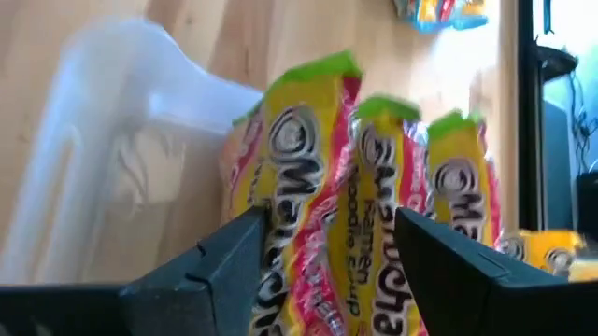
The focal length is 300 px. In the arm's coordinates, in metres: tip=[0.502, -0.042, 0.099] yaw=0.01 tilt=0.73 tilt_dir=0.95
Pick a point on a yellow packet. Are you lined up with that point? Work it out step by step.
Yellow packet: pixel (385, 186)
Spot straight below the gripper: (333, 220)
Error right in the picture ≈ 0.018 m
Error up in the picture ≈ 0.012 m
Picture right, in the arm's axes = (cos(yaw), sin(yaw)) = (cos(0.01), sin(0.01)) = (1.000, 0.010)
Picture up, in the arm's axes = (-sin(yaw), cos(yaw)) = (-0.010, 1.000)
Move = error right · picture right + error up · picture up = 0.018 · (1.000, 0.010) + 0.012 · (-0.010, 1.000) = (0.018, 0.012) m
New position = tip + move = (0.502, -0.042) + (0.018, 0.012) = (0.520, -0.030) m
Length of the move = √(0.018² + 0.012²) = 0.022 m
Lined up (within 0.02 m)? 0.022 ≥ 0.02, so no
